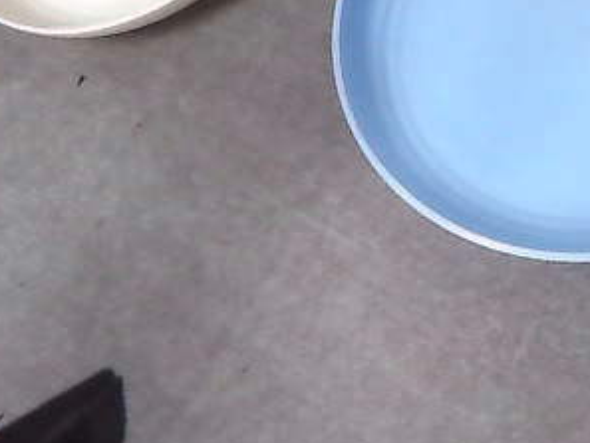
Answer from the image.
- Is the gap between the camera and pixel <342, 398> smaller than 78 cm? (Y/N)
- Y.
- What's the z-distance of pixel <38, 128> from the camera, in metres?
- 0.441 m.
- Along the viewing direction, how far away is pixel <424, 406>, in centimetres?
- 33.3 cm.
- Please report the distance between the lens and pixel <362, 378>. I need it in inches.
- 13.6 in.
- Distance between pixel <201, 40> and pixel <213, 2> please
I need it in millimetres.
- 19 mm.
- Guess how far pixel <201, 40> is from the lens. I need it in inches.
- 16.5 in.
